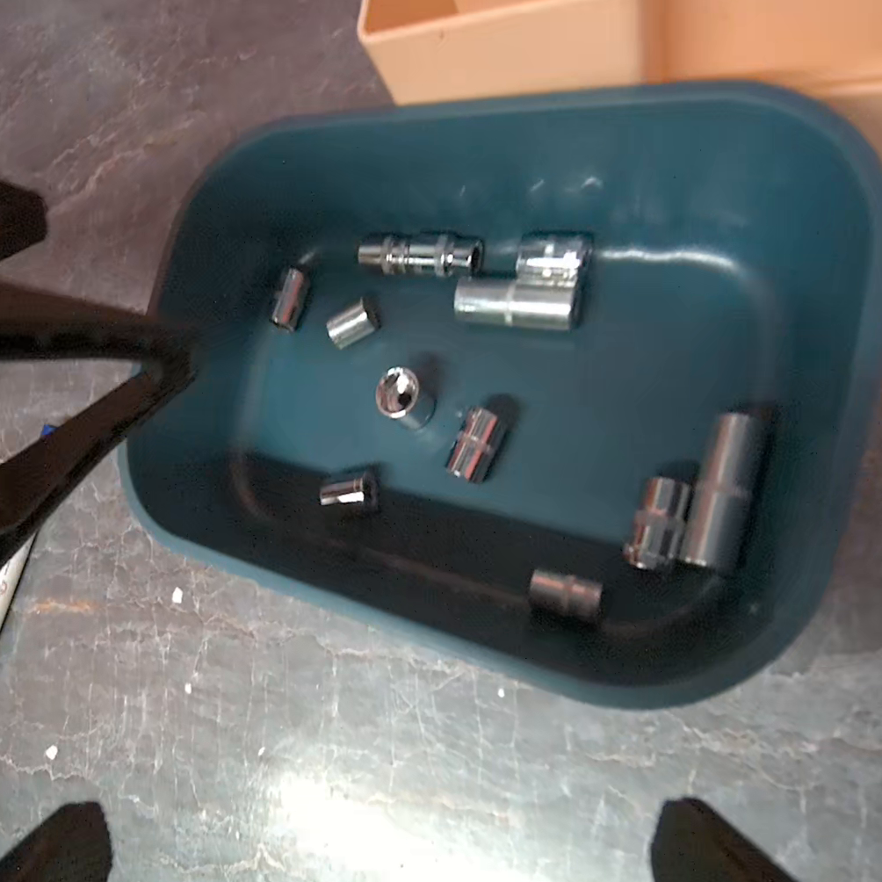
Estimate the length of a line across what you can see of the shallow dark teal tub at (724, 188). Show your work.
Physical size ~ 26.3 cm
Edge pixels: (164, 266), (863, 440)
Size in the image = sqrt((863 - 164)**2 + (440 - 266)**2) = 720 px
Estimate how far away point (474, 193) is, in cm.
23.6
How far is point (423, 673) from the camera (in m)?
0.245
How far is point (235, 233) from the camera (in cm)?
28.4
